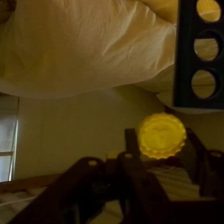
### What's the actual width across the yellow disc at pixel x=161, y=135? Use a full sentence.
To grasp the yellow disc at pixel x=161, y=135, the gripper must open about 31 millimeters.

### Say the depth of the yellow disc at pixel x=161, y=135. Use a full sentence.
From where the picture was taken, the yellow disc at pixel x=161, y=135 is about 153 millimeters away.

